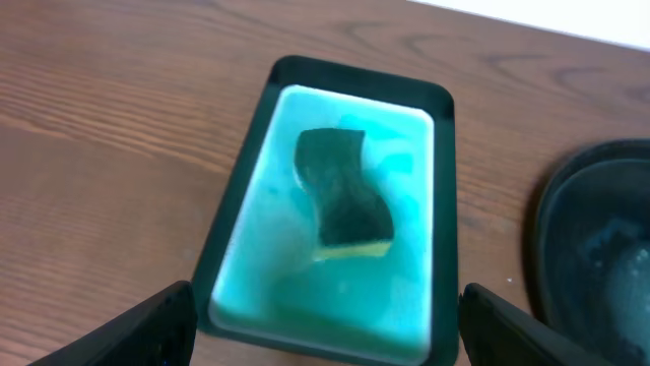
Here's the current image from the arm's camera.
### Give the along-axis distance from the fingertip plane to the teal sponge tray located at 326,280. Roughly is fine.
Close to 0.13 meters.

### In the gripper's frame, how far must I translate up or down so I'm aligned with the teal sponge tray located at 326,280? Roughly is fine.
Move 0.12 meters down.

